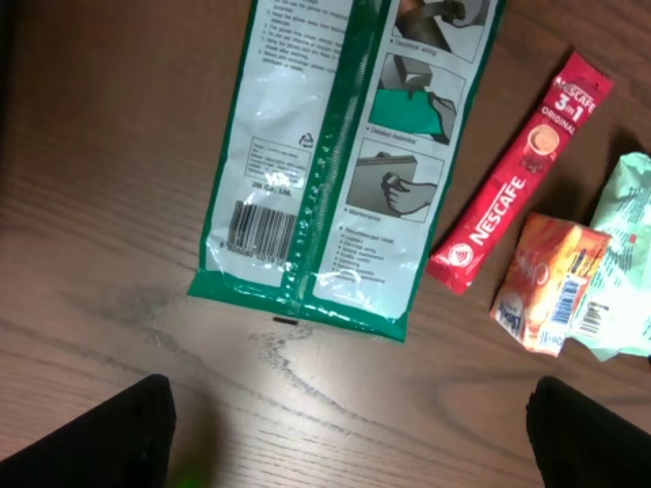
Q1. In a mirror-image copy of this photo, is the green packet near (361, 68) to the left or right of the orange sachet near (559, 252)? Format: JSON
A1. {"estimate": "right"}

Q2. Suppose a toy car drives from the orange sachet near (559, 252) straight to the photo's right side. Does it have to cross the middle of the photo? Format: JSON
A2. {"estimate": "no"}

